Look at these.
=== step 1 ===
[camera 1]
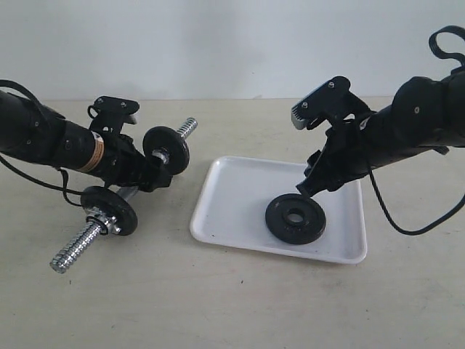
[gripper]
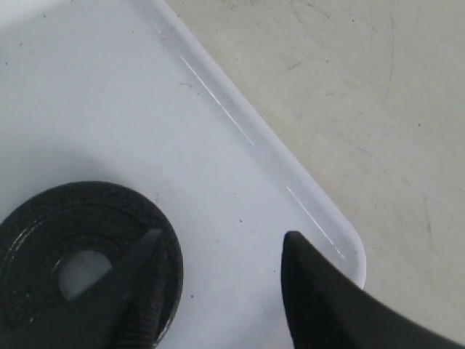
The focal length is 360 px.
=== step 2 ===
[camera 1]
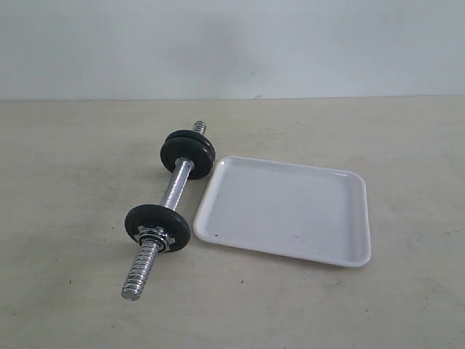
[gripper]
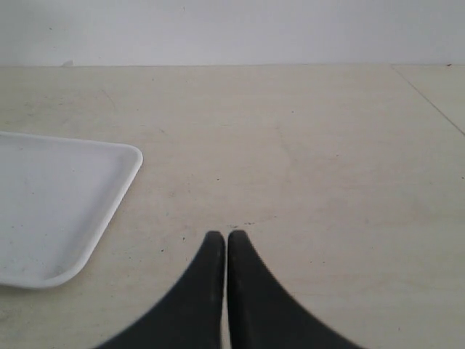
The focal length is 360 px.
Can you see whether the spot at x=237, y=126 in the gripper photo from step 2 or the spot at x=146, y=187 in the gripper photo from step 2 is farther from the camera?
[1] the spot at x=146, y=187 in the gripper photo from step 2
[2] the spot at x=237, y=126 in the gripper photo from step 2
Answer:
2
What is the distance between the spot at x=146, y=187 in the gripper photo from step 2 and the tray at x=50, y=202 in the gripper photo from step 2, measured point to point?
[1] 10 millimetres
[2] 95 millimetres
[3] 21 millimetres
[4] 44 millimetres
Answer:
2
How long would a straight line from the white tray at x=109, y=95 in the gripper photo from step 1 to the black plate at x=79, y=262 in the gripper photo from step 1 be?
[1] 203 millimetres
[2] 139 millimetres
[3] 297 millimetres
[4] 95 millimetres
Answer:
4
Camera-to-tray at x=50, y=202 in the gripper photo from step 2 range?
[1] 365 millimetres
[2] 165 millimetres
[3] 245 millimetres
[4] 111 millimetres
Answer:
1
